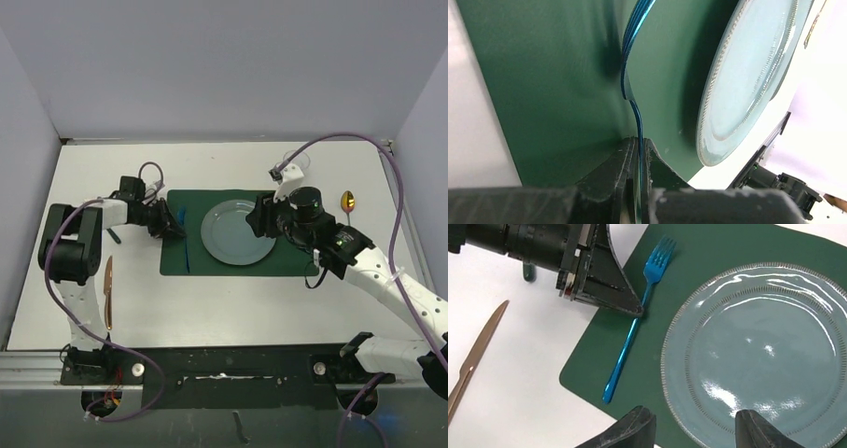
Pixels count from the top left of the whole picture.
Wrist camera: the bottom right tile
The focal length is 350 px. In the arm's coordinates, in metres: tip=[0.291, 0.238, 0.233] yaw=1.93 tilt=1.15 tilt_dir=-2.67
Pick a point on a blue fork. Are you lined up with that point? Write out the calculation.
Blue fork: pixel (635, 321)
Spot straight below the gripper: (749, 444)
Offset right in the image ≈ -0.137 m
Offset up in the image ≈ 0.150 m
Image right, in the arm's axes = (cos(yaw), sin(yaw)) = (cos(1.93), sin(1.93)) = (-0.352, 0.936)
Image up, in the arm's axes = (-sin(yaw), cos(yaw)) = (-0.936, -0.352)
Move = offset right × image right + offset up × image up = -0.137 × (-0.352, 0.936) + 0.150 × (-0.936, -0.352) = (-0.092, -0.181) m
Goal = tip + move = (0.291, 0.238) + (-0.092, -0.181) = (0.199, 0.057) m
Distance to move = √((-0.092)² + (-0.181)²) = 0.203 m
Lined up (within 0.02 m)? 0.203 ≥ 0.02, so no
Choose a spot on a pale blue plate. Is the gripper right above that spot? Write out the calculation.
Pale blue plate: pixel (768, 361)
Spot straight below the gripper: (749, 444)
Offset right in the image ≈ 0.023 m
Offset up in the image ≈ 0.087 m
Image right, in the arm's axes = (cos(yaw), sin(yaw)) = (cos(1.93), sin(1.93)) = (-0.352, 0.936)
Image up, in the arm's axes = (-sin(yaw), cos(yaw)) = (-0.936, -0.352)
Move = offset right × image right + offset up × image up = 0.023 × (-0.352, 0.936) + 0.087 × (-0.936, -0.352) = (-0.090, -0.009) m
Goal = tip + move = (0.291, 0.238) + (-0.090, -0.009) = (0.201, 0.229) m
Distance to move = √((-0.090)² + (-0.009)²) = 0.090 m
Lined up (within 0.02 m)? 0.090 ≥ 0.02, so no
